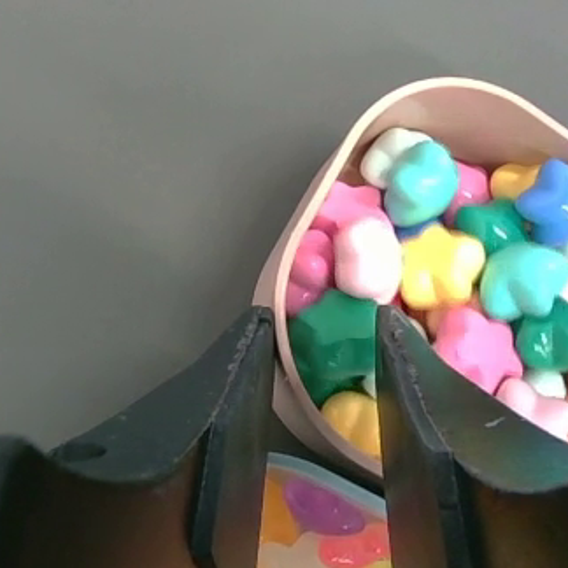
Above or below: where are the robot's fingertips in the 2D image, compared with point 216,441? above
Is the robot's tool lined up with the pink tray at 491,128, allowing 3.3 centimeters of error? nope
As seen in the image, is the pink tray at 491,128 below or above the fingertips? above
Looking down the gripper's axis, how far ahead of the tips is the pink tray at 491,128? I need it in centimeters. about 6.0 centimeters
